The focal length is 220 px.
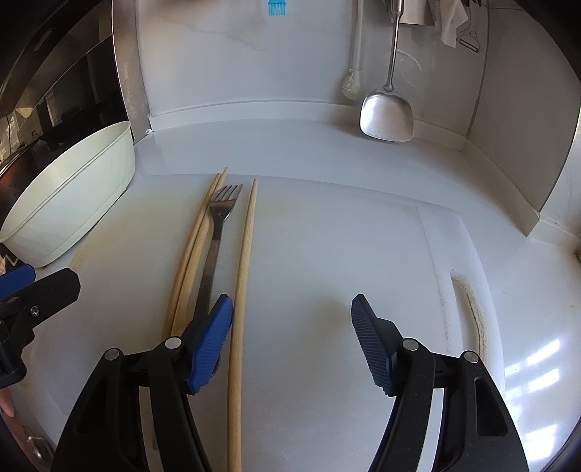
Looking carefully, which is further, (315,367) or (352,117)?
(352,117)

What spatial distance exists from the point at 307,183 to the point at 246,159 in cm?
10.1

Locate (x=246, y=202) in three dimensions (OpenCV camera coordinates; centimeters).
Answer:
(-4.0, -3.9, 18.9)

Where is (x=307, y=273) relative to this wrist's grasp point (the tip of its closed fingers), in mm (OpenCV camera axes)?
(9, -20, 14)

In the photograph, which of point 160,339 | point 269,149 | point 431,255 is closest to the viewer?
point 160,339

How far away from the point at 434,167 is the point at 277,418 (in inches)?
14.17

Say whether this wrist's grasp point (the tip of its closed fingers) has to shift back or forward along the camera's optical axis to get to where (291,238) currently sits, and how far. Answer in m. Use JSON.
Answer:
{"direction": "forward", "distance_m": 0.034}

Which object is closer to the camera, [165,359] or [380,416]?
[165,359]

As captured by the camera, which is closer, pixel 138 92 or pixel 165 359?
pixel 165 359

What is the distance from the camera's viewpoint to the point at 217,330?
0.295 ft

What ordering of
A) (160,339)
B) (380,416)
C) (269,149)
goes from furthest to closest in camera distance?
(269,149) > (160,339) > (380,416)

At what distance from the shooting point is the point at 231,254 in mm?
151

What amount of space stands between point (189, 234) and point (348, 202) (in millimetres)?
138

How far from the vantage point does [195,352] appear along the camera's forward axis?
68 millimetres

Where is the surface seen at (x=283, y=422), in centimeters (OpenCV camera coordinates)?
(-0.4, 8.5, 8.4)

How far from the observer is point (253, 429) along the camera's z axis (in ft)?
0.266

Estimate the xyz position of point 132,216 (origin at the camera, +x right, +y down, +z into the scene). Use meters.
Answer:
(-0.164, -0.031, 0.185)

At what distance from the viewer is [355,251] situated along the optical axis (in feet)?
0.510

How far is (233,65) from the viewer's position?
0.317 m

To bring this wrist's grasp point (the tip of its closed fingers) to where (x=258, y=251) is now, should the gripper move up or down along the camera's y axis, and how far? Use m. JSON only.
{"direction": "up", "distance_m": 0.034}

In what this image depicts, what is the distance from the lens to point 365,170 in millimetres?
251

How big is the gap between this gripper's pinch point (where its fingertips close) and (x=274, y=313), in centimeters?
1.2

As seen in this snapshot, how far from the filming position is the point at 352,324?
12.0 cm

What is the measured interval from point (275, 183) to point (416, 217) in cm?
13.9

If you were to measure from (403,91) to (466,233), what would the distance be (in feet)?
1.059

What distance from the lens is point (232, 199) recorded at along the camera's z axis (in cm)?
17.8

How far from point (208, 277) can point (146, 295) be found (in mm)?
50
